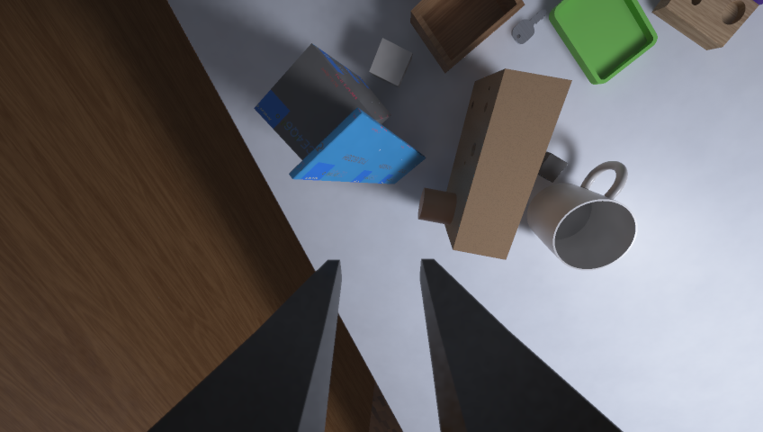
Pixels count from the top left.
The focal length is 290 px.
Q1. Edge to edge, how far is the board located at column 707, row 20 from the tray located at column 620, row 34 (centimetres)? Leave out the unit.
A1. 1.3

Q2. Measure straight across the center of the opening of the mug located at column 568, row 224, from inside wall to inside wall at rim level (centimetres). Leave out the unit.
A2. 8.1

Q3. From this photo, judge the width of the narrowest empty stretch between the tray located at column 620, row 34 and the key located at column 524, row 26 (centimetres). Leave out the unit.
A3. 0.4

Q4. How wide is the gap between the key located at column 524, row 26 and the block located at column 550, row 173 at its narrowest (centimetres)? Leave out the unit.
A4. 12.6

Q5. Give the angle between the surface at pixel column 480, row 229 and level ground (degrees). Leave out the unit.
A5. 0

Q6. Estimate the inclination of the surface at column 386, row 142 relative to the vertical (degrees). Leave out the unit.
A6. 19

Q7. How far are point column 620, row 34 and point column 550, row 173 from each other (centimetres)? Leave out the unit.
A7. 15.9

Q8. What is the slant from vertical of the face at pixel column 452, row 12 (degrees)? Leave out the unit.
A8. 90

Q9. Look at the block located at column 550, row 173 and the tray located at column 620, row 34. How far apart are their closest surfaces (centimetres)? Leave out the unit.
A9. 8.6

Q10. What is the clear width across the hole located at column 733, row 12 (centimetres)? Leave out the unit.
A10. 2.0

